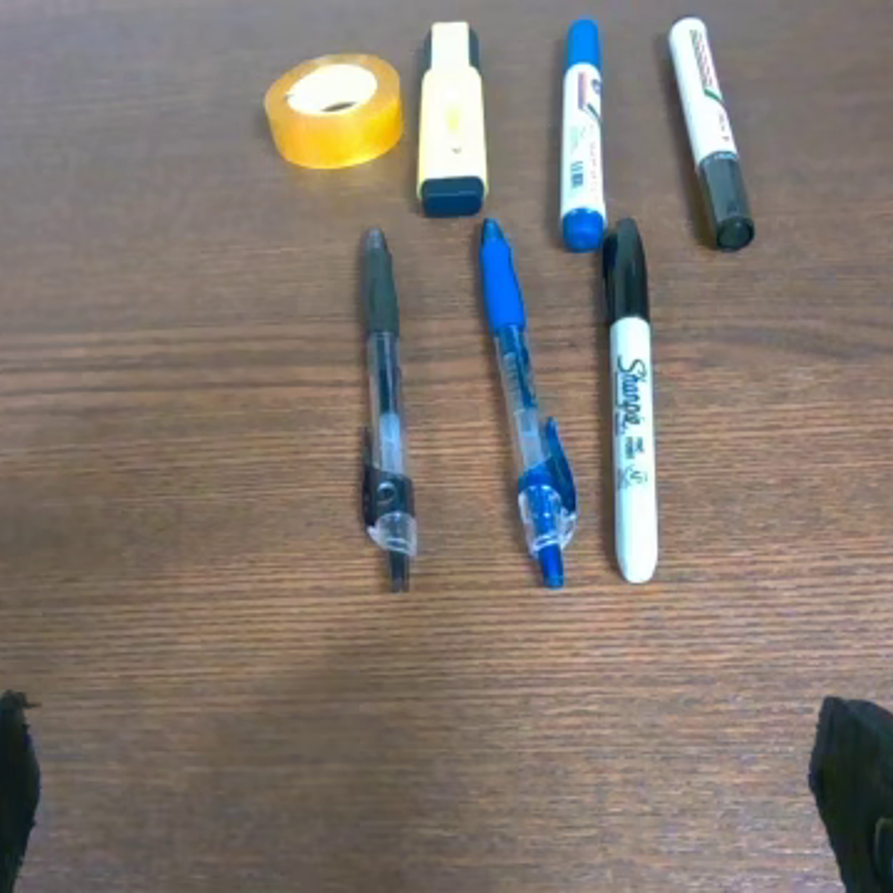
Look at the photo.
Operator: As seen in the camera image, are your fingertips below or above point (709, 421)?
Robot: Below
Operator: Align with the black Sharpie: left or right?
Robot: Right
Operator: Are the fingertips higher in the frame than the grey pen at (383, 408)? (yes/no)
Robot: No
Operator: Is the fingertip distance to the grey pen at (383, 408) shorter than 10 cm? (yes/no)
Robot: No
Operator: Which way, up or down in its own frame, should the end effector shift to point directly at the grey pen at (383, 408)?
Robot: Down
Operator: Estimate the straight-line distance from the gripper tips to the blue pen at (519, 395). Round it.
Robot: 16 cm
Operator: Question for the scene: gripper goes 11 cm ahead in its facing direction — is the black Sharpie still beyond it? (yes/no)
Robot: Yes
